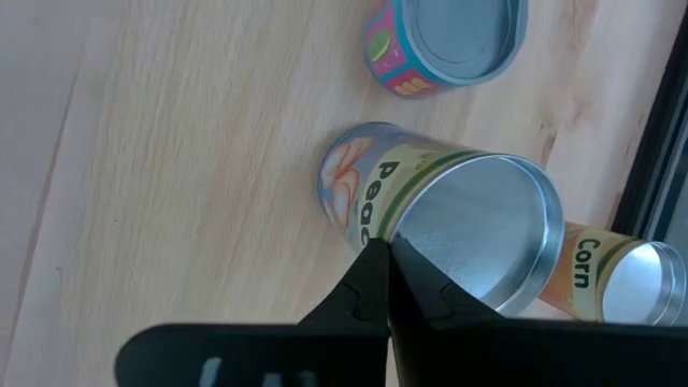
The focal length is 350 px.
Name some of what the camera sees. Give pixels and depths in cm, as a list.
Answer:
- pink-labelled can [446,43]: 16.5 cm
- corn can [613,273]: 21.7 cm

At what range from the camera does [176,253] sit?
0.743ft

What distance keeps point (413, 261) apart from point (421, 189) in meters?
0.032

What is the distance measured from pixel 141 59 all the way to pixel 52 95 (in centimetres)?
5.5

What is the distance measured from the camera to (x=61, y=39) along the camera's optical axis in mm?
202

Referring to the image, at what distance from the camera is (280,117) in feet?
0.751

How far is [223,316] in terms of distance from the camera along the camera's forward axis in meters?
0.239

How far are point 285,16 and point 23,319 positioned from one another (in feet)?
0.811

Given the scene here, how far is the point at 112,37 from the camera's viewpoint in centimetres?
20.8

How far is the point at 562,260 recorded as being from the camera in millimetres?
249

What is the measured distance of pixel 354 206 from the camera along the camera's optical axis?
0.147 metres

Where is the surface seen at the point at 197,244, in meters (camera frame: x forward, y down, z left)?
(0.229, 0.032, 0.098)

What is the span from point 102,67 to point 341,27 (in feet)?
0.487

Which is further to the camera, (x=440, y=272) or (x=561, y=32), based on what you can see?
(x=561, y=32)

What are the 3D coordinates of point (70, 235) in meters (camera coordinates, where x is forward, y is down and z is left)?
(0.213, 0.024, 0.170)

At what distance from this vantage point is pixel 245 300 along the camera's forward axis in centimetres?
24.0

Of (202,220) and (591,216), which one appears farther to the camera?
(591,216)

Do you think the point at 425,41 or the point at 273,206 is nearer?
the point at 425,41
